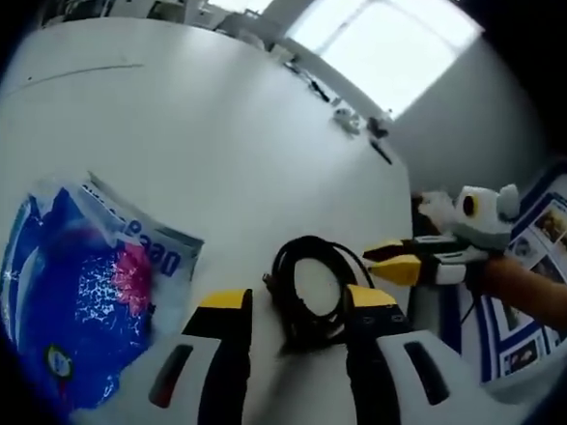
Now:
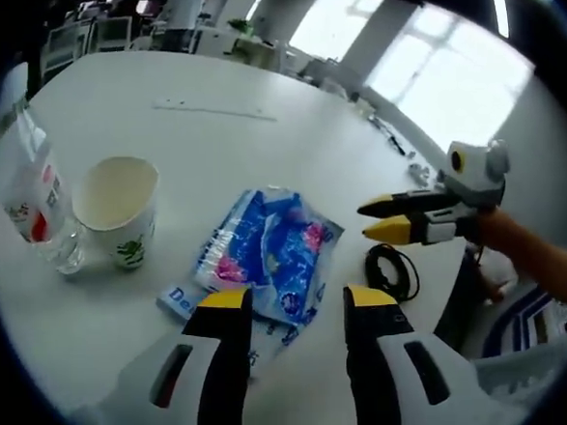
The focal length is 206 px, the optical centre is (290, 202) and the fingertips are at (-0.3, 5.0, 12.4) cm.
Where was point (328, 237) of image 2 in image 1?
[171, 263]
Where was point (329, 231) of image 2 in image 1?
[170, 251]
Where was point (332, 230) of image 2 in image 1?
[177, 247]
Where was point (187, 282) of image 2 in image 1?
out of view
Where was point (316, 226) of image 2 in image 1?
[131, 249]
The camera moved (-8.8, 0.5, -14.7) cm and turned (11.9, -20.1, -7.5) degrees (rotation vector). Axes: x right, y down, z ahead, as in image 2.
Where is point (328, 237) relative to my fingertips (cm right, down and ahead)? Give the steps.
In image 1: (171, 263)
Lens distortion: too large to triangulate
Estimated depth ≈ 26.5 cm
Right of the camera = (x - centre x) * depth / focal length = (328 - 290) * 26.5 / 206 = 4.9 cm
Down from the camera = (y - centre y) * depth / focal length = (237 - 202) * 26.5 / 206 = 4.5 cm
From the fingertips = (right, down, depth) - fingertips = (4.9, 4.5, 26.5) - (-0.3, 5.0, 12.4) = (5.2, -0.5, 14.1) cm
Between the fingers? no
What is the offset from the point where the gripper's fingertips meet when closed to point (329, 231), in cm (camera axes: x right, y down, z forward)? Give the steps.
In image 1: (170, 251)
Lens distortion: too large to triangulate
Estimated depth ≈ 26.6 cm
Right of the camera ≈ 5.2 cm
Down from the camera ≈ 3.8 cm
From the fingertips = (right, down, depth) - fingertips = (5.2, 3.8, 26.6) - (-0.3, 5.0, 12.4) = (5.5, -1.2, 14.2) cm
Between the fingers? no
